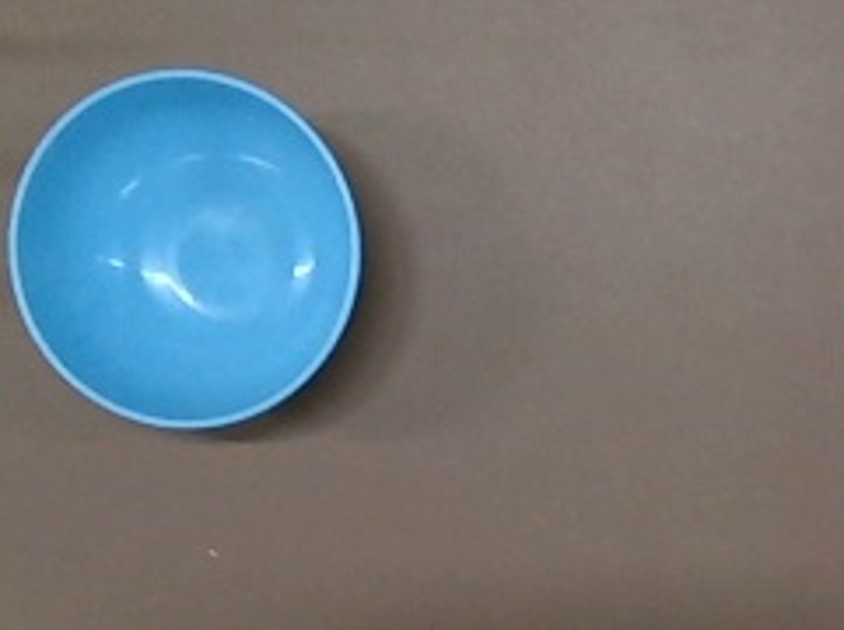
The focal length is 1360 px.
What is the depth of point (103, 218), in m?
0.539
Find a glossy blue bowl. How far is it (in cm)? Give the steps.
Location: (183, 222)
Edge pixels: (185, 71), (185, 428)
Span in the image = 428 - 71 = 357 px
Real span ~ 13.7 cm
Depth = focal length * real span / span in the image = 1360 * 13.7 / 357 = 52.2 cm
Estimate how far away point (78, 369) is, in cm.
52.6
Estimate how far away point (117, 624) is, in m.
0.570
